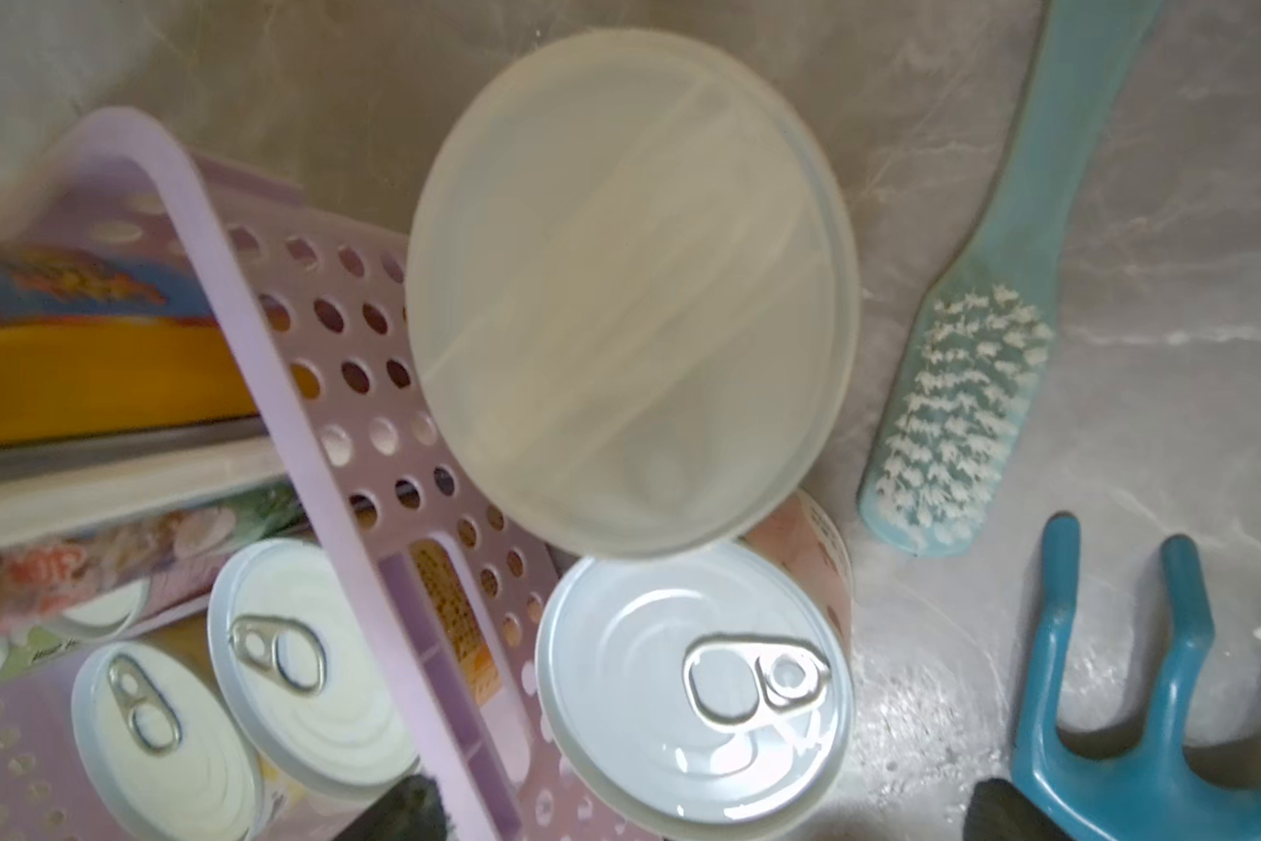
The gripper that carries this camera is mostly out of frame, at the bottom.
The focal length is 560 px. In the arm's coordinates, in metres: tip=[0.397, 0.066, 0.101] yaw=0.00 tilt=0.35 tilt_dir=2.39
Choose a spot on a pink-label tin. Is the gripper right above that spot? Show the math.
Pink-label tin: pixel (695, 685)
Spot straight below the gripper: (737, 680)
Offset right in the picture ≈ -0.010 m
Offset up in the picture ≈ -0.002 m
Picture right, in the arm's axes = (cos(yaw), sin(yaw)) = (cos(0.00), sin(0.00)) = (1.000, 0.000)
Picture up, in the arm's axes = (-sin(yaw), cos(yaw)) = (0.000, 1.000)
Move = offset right × picture right + offset up × picture up = -0.010 × (1.000, 0.000) + (-0.002) × (0.000, 1.000) = (-0.010, -0.002) m
Target = tip + move = (0.397, 0.066) + (-0.010, -0.002) = (0.387, 0.064) m
Length of the move = √((-0.010)² + (-0.002)²) = 0.010 m
Lined up (within 0.02 m)? 0.010 < 0.02, so yes
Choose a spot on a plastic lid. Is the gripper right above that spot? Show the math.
Plastic lid: pixel (628, 285)
Spot straight below the gripper: (737, 680)
Offset right in the picture ≈ -0.015 m
Offset up in the picture ≈ 0.080 m
Picture right, in the arm's axes = (cos(yaw), sin(yaw)) = (cos(0.00), sin(0.00)) = (1.000, 0.000)
Picture up, in the arm's axes = (-sin(yaw), cos(yaw)) = (0.000, 1.000)
Move = offset right × picture right + offset up × picture up = -0.015 × (1.000, 0.000) + 0.080 × (0.000, 1.000) = (-0.015, 0.080) m
Target = tip + move = (0.397, 0.066) + (-0.015, 0.080) = (0.382, 0.146) m
Length of the move = √((-0.015)² + 0.080²) = 0.081 m
Lined up (within 0.02 m)? 0.081 ≥ 0.02, so no
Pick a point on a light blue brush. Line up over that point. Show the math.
Light blue brush: pixel (969, 331)
Spot straight below the gripper: (737, 680)
Offset right in the picture ≈ 0.049 m
Offset up in the picture ≈ 0.075 m
Picture right, in the arm's axes = (cos(yaw), sin(yaw)) = (cos(0.00), sin(0.00)) = (1.000, 0.000)
Picture up, in the arm's axes = (-sin(yaw), cos(yaw)) = (0.000, 1.000)
Move = offset right × picture right + offset up × picture up = 0.049 × (1.000, 0.000) + 0.075 × (0.000, 1.000) = (0.049, 0.075) m
Target = tip + move = (0.397, 0.066) + (0.049, 0.075) = (0.446, 0.141) m
Length of the move = √(0.049² + 0.075²) = 0.090 m
Lined up before the move (within 0.02 m)? 0.090 ≥ 0.02, so no
